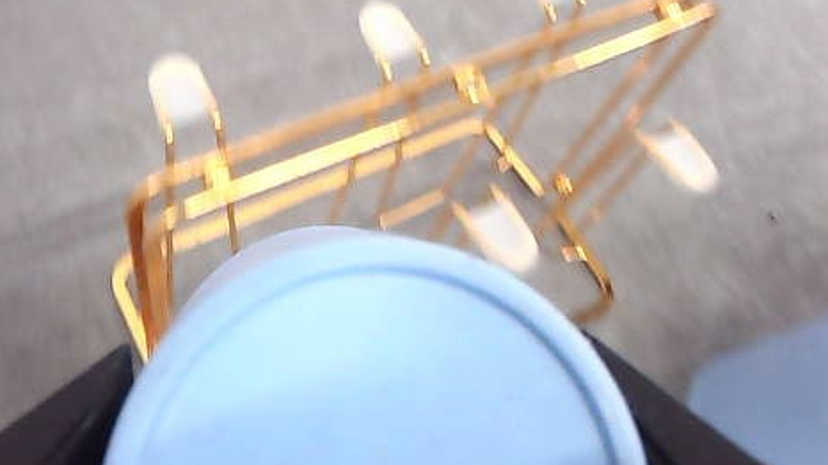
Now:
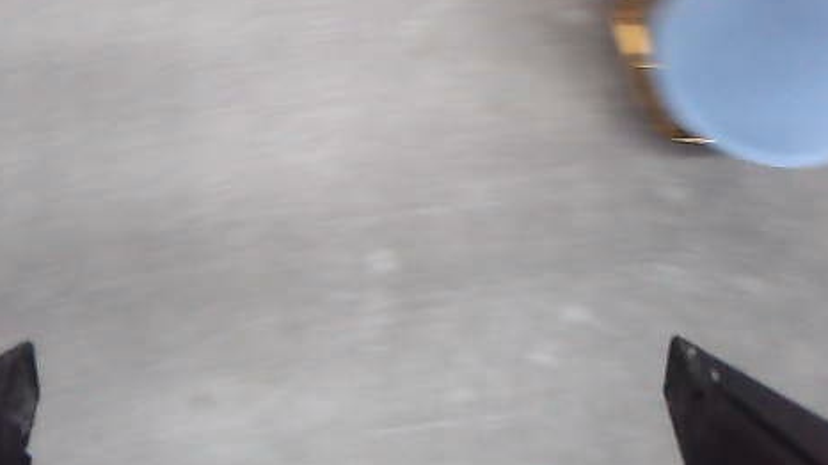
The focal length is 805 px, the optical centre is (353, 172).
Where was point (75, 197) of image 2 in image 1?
out of view
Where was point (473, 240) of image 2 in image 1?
out of view
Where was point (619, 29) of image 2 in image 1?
hidden
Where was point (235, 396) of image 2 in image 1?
out of view
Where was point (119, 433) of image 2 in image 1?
out of view
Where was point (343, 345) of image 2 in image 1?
out of view
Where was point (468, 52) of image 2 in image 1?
out of view
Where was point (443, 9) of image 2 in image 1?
out of view
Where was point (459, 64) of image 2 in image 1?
out of view
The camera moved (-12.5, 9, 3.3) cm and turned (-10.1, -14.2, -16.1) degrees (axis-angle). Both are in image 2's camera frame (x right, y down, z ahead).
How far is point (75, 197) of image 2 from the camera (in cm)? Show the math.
Same point in image 1: out of view, so can't triangulate
Depth by eye ≈ 31.8 cm
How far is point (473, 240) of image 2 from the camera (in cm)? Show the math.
Same point in image 1: out of view, so can't triangulate
Depth by eye ≈ 32.1 cm
